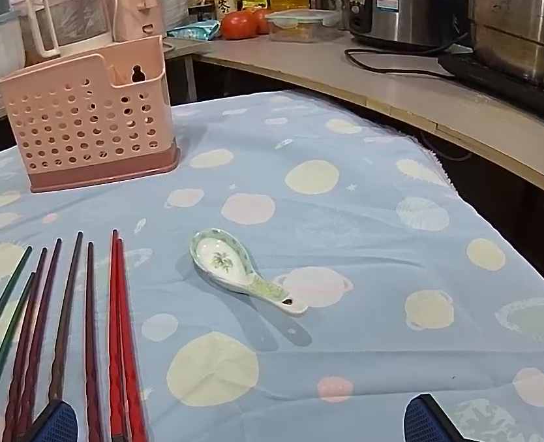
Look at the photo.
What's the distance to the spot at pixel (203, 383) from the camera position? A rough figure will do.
0.21 meters.

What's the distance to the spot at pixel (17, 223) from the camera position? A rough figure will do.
0.37 meters.

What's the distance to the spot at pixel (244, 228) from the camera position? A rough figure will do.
0.34 meters.

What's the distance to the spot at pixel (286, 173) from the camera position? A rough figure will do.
0.41 meters.

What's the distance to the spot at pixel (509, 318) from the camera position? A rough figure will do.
0.24 meters.

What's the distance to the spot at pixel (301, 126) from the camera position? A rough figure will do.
0.53 meters.

